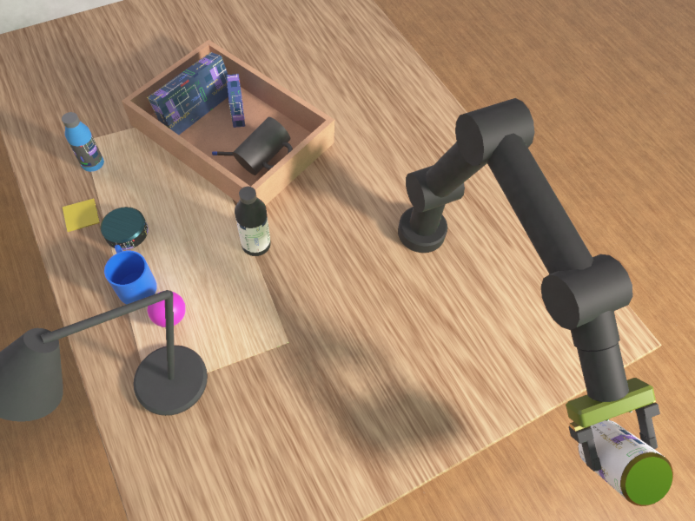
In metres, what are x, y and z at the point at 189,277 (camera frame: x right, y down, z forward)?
(-0.306, 0.033, 1.146)

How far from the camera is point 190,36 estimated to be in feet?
4.884

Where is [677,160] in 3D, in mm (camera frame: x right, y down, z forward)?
(1226, -373, 2196)

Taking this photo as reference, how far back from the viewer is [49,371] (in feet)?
2.366

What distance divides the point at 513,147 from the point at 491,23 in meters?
1.986

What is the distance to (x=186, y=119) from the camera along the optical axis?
1308mm

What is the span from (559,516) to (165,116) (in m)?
1.397

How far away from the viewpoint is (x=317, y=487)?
3.171 ft

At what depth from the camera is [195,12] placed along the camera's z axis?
1.535 metres

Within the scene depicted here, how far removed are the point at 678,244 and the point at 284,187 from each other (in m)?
1.464

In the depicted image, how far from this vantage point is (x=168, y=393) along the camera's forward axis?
3.321 ft

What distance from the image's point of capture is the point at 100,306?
3.642ft

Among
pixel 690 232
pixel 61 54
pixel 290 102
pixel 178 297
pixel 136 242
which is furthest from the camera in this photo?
pixel 690 232

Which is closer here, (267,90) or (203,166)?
(203,166)

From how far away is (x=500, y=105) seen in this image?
817 mm

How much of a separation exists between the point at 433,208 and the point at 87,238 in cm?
68.7

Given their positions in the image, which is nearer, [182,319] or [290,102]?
[182,319]
